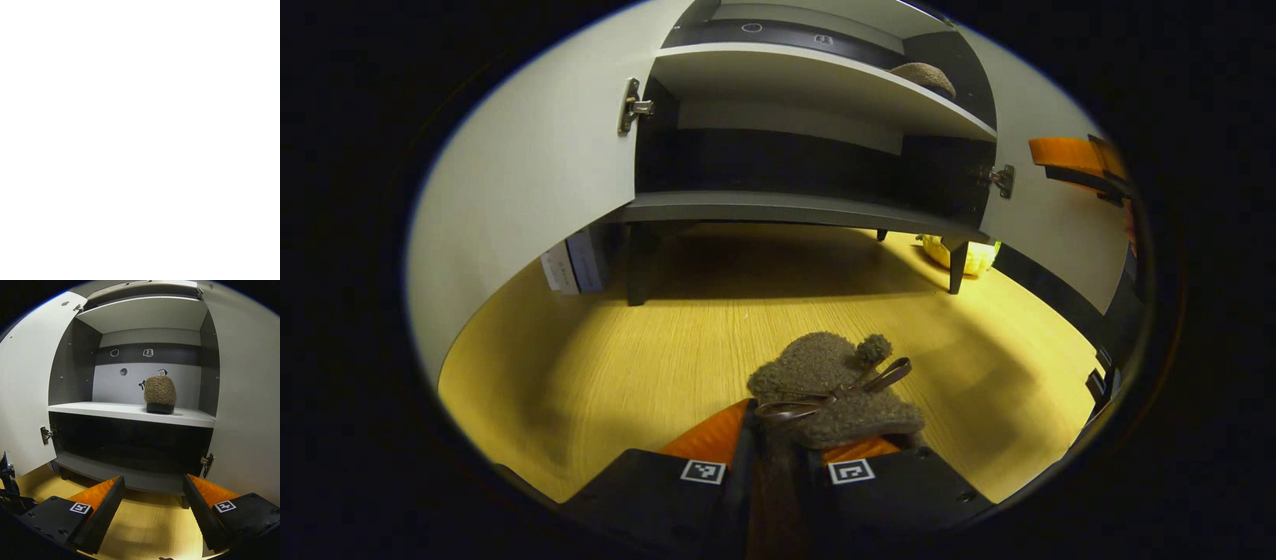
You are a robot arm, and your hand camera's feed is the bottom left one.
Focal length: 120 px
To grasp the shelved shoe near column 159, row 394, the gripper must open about seven centimetres.
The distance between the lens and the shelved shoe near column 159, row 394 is twenty-four centimetres.
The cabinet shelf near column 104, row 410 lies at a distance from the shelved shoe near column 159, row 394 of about thirteen centimetres.
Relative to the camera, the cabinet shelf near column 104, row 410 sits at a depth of twenty-seven centimetres.
